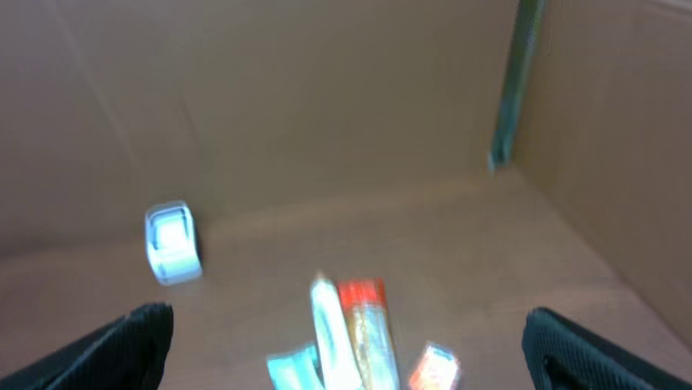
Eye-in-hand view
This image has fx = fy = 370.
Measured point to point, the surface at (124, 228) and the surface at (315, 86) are 22.2 in apart.
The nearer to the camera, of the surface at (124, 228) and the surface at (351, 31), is the surface at (351, 31).
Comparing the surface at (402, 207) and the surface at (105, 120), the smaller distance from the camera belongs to the surface at (105, 120).
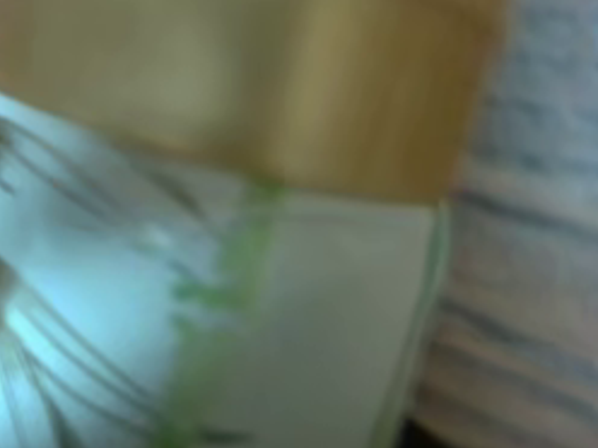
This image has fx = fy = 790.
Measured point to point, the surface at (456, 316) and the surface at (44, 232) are 2.3 in apart.
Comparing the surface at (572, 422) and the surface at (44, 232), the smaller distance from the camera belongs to the surface at (44, 232).
